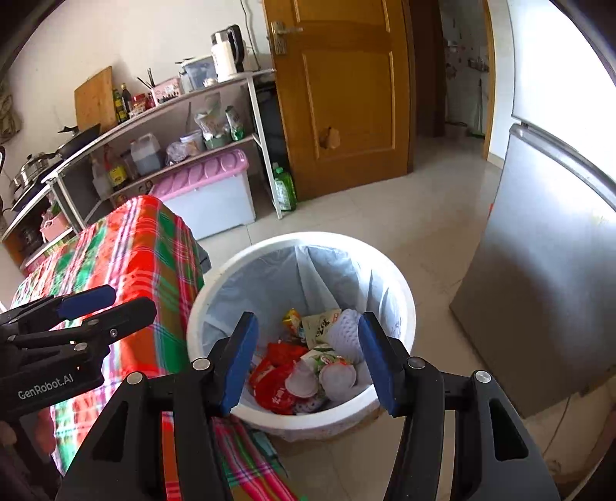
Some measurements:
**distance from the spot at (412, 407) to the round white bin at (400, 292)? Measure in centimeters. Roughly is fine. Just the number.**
19

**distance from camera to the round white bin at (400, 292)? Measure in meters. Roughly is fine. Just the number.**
0.23

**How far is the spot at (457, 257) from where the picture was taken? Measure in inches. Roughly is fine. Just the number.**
34

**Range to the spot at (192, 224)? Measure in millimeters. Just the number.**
1067

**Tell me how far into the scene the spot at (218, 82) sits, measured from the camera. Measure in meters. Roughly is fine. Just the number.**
0.70

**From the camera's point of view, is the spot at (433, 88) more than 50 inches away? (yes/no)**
Yes.

